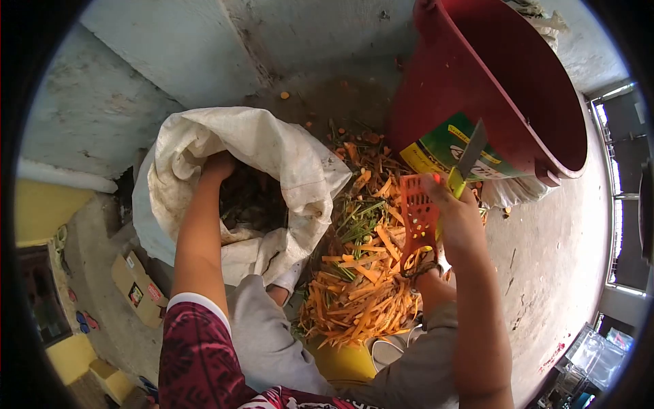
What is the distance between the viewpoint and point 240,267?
1.461 ft

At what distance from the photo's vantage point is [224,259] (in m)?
0.372

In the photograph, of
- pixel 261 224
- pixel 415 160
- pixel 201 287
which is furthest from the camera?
pixel 261 224

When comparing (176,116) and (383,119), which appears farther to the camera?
(383,119)

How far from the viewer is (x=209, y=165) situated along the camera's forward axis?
408mm

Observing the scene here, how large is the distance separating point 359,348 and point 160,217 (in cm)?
61.0

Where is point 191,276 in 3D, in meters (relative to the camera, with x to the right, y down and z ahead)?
(-0.182, 0.083, 0.209)

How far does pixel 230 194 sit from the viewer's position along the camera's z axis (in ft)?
1.844

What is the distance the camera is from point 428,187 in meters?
0.194

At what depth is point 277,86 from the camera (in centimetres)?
65.3

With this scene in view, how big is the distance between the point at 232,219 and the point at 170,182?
0.257 m

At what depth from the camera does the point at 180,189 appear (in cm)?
35.1

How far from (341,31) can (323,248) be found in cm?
71.4

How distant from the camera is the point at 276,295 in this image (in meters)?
0.573

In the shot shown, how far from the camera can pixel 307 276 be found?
24.80 inches

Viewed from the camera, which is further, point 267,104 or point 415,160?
point 267,104

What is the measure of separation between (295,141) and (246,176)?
0.304 meters

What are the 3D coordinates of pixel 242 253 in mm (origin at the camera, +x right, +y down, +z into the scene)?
(-202, 93, 415)

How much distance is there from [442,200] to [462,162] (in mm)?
246

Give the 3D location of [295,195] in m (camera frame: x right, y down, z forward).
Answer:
(-0.072, -0.028, 0.373)

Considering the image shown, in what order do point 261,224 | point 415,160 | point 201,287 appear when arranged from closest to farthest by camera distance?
point 201,287, point 415,160, point 261,224

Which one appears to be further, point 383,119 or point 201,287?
point 383,119

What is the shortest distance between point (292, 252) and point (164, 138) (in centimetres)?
36.1
